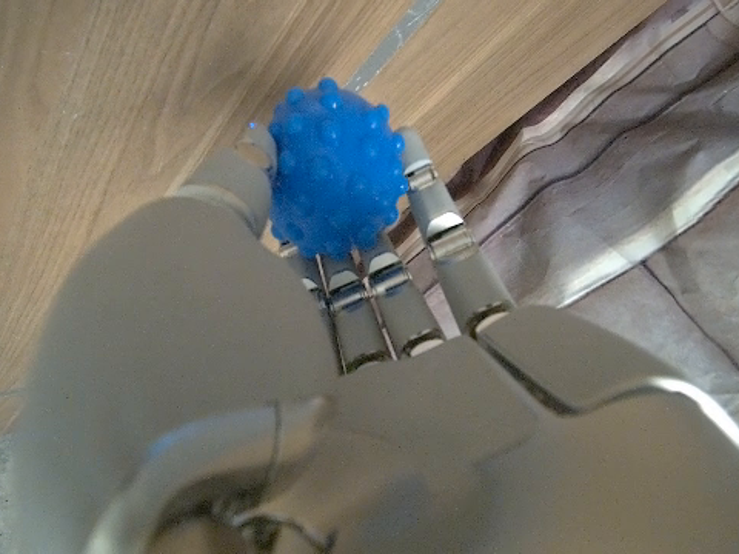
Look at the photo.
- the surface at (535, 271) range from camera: 42.7 cm
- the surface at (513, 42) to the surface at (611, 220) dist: 22.4 cm
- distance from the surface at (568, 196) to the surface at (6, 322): 60.2 cm
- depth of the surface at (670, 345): 37.1 cm
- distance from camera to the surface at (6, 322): 29.9 cm
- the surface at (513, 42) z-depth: 31.3 cm
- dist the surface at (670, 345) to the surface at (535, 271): 14.1 cm
